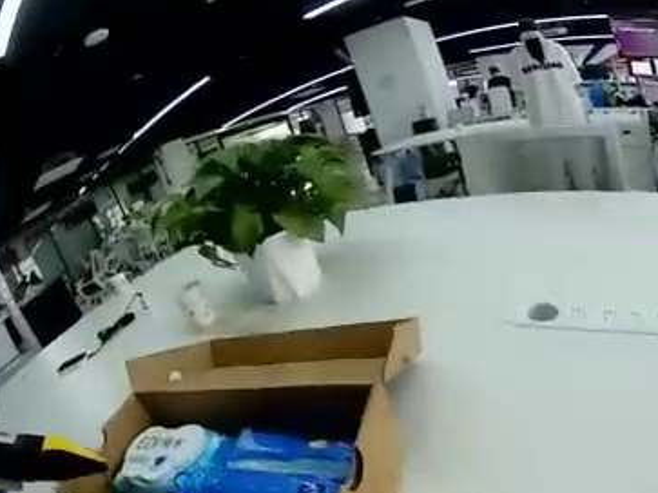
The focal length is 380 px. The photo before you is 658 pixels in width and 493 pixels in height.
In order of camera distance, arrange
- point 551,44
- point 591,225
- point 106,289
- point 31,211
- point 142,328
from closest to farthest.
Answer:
point 591,225 → point 142,328 → point 551,44 → point 106,289 → point 31,211

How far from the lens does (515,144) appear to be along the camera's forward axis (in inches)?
38.21

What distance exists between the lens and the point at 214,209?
2.060 feet

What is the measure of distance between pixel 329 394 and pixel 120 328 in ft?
2.996

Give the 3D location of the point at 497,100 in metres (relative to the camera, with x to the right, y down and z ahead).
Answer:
(2.262, -2.135, 4.688)

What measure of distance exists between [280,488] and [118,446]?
220mm

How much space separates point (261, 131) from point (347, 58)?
6.231ft

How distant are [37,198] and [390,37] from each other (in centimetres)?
602.6

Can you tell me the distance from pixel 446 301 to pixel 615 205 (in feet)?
1.691

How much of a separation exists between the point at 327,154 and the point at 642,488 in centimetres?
63.4

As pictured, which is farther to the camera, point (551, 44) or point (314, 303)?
point (551, 44)

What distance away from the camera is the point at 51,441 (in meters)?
0.179

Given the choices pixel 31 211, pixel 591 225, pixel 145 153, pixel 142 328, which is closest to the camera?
pixel 591 225

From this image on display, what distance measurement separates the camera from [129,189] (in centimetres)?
628.9

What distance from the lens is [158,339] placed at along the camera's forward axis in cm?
75.2

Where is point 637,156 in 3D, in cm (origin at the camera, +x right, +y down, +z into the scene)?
(219.3, -81.6, 208.1)

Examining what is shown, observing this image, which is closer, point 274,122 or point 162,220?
point 162,220

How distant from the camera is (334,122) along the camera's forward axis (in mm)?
6211

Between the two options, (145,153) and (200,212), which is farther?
(145,153)

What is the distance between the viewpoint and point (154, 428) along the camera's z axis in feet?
1.104

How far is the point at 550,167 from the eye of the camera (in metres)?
0.933

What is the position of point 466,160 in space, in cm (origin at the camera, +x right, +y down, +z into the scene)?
(110.6, -74.6, 295.7)

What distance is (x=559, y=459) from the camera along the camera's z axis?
222mm
